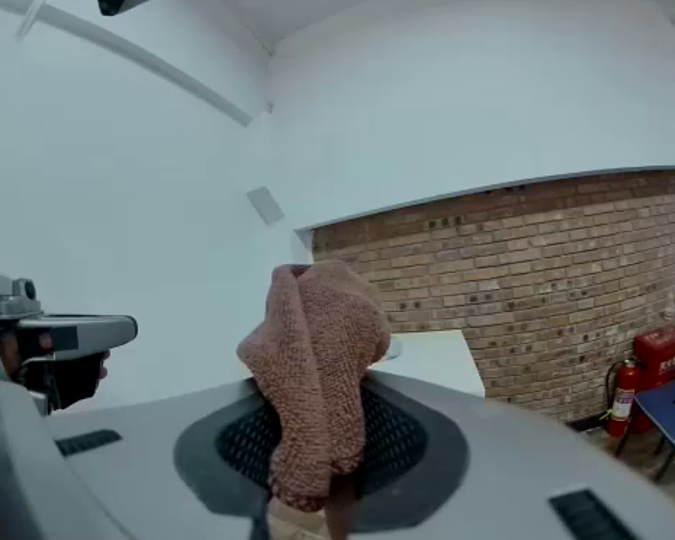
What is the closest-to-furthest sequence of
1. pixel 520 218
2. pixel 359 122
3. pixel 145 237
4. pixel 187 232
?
pixel 145 237, pixel 187 232, pixel 520 218, pixel 359 122

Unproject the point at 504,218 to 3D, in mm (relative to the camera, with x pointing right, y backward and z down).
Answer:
(899, -1027, -272)

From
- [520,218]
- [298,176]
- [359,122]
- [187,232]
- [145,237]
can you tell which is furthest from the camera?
[298,176]

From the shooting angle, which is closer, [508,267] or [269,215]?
[508,267]

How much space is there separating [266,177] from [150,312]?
1.116m

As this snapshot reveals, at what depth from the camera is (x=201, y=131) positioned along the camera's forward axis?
0.978 meters

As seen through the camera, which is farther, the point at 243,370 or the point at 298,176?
the point at 298,176

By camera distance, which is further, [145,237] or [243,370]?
[243,370]

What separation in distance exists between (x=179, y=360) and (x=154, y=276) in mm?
362

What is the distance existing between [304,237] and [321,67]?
4.230 ft

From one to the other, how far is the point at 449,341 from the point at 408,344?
18.9 cm

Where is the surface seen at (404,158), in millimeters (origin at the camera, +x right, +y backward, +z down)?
(360, -1085, -588)

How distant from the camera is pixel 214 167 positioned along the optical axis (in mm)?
1049

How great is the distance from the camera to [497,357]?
3.356ft

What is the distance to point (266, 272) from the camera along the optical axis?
4.244 ft

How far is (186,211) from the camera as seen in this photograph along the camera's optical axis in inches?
34.88

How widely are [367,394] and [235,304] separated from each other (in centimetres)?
111.6

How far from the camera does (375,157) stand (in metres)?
1.149

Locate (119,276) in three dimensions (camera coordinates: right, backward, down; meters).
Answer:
(-0.795, -0.598, 0.026)

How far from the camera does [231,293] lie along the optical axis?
1.047 m

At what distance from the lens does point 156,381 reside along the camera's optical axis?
64.4 centimetres

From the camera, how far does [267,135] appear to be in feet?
4.775

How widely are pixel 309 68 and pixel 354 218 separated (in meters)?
1.244
